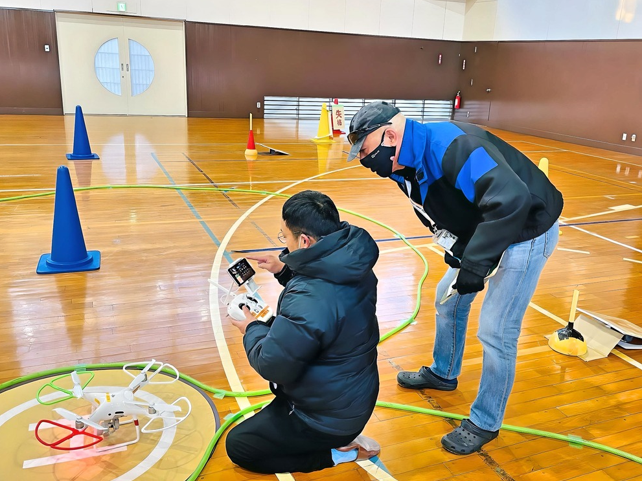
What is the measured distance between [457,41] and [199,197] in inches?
522

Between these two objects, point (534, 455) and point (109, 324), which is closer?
point (534, 455)

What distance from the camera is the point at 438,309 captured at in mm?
2874

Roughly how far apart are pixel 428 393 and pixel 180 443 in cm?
131

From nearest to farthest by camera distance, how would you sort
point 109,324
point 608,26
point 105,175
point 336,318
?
point 336,318 < point 109,324 < point 105,175 < point 608,26

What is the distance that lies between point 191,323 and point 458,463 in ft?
6.52

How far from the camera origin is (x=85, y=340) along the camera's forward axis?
343 centimetres

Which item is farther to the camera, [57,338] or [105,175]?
[105,175]

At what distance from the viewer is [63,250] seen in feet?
14.9

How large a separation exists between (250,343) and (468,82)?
1683 cm

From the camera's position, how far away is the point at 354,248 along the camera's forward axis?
2.02 metres

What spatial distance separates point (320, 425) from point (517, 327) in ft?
3.09

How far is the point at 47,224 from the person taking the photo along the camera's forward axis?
5.63 m

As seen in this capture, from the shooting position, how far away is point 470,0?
55.4 feet

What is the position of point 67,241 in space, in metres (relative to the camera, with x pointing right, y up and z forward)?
(-2.01, -0.01, 4.53)

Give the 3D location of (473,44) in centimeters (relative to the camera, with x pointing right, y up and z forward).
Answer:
(465, 596, 1691)

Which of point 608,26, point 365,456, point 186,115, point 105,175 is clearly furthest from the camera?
point 186,115

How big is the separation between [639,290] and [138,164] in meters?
6.91

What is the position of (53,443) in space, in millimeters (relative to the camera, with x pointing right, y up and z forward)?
(-1151, -877, 2461)

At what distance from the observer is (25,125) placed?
40.6 feet

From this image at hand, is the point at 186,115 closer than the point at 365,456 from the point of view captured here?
No

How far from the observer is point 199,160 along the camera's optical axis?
929cm

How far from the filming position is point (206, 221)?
5937mm
